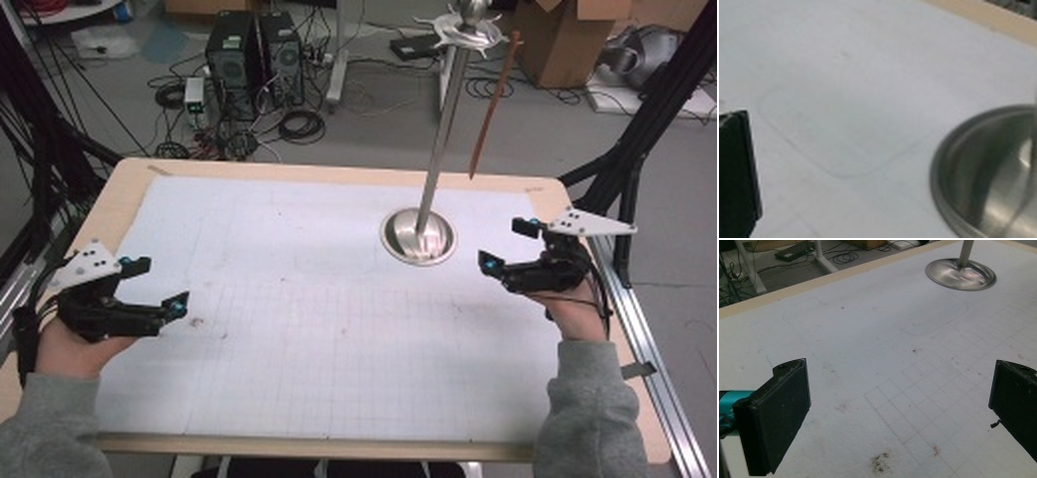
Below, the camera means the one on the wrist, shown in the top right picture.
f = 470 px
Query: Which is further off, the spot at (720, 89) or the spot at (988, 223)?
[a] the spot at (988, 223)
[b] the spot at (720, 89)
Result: b
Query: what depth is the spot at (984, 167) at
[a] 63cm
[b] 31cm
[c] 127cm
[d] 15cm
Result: b
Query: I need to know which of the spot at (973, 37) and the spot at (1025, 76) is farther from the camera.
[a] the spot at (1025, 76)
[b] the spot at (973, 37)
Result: b
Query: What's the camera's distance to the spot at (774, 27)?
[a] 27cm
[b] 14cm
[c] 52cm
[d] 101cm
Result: c
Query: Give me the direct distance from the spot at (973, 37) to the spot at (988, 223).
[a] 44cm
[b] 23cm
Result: b
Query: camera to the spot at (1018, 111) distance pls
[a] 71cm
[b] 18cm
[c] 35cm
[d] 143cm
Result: c
